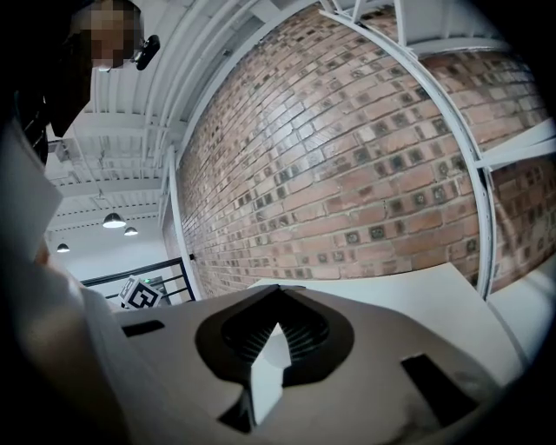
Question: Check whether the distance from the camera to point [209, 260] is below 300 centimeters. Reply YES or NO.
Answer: YES

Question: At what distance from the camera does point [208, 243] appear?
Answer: ~115.2 centimeters

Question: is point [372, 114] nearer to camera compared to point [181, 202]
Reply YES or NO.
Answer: YES

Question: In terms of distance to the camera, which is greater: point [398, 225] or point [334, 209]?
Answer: point [334, 209]

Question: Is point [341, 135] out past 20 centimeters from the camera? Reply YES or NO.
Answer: YES

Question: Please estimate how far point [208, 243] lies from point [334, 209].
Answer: ~114.8 centimeters

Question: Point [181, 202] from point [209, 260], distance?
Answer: ~117.9 centimeters

